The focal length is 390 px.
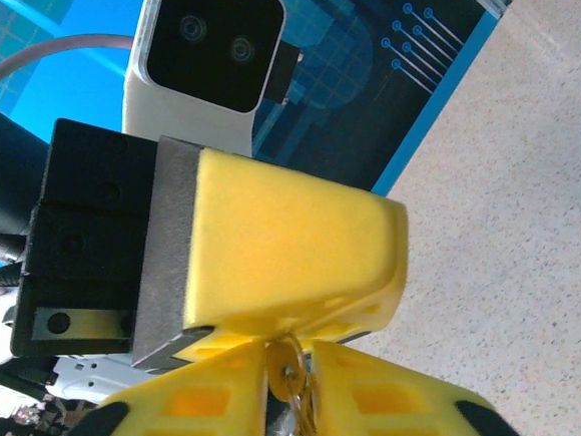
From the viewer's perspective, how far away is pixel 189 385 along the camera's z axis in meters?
0.072

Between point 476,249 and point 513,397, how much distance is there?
0.173 m

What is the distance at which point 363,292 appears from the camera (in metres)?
0.065

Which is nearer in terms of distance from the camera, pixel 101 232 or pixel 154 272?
pixel 154 272

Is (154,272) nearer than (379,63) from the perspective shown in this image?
Yes

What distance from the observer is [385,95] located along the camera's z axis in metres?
0.753

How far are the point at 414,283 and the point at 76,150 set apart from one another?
1.586 feet

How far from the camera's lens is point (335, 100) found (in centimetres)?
73.1

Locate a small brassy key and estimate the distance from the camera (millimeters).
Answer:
[283,371], 82 millimeters

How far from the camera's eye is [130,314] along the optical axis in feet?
0.391

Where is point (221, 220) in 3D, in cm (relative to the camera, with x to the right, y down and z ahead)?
(-1.2, 0.0, 7.0)

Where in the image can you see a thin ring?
[305,411]

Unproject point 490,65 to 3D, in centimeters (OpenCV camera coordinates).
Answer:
(32.4, -24.7, 63.6)

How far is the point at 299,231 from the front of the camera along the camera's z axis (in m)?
0.067

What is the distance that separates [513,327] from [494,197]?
0.559ft

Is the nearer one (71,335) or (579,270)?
(71,335)

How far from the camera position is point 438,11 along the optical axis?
740 mm

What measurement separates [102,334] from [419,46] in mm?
789

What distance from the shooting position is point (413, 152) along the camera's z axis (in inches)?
28.43
